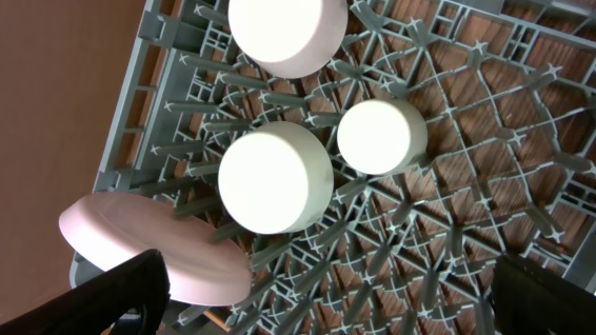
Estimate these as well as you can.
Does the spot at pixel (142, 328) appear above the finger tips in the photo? no
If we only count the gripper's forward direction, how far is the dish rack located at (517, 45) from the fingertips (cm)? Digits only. 25.6
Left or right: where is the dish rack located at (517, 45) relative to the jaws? right
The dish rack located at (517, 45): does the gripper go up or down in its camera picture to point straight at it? up
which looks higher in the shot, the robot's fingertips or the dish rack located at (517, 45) the dish rack located at (517, 45)
